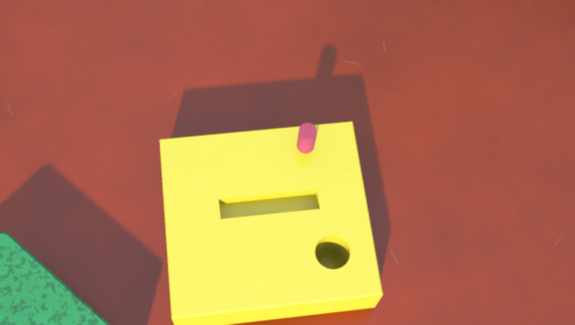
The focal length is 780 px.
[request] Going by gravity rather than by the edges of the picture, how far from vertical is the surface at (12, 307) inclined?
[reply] Around 90°.
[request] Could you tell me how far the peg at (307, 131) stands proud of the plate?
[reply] Around 0.6in.
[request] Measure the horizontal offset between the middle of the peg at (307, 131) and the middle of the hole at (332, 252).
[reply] Around 2.0in.
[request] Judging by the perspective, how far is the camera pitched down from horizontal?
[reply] Around 67°.
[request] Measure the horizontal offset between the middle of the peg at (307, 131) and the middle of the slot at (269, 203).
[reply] Around 1.3in.
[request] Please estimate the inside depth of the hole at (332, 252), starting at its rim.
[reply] Around 0.9in.
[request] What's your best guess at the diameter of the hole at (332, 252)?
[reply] Around 0.6in.
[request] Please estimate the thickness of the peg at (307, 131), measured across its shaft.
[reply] Around 0.3in.
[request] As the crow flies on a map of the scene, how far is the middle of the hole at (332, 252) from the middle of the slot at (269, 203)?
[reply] Around 1.3in.
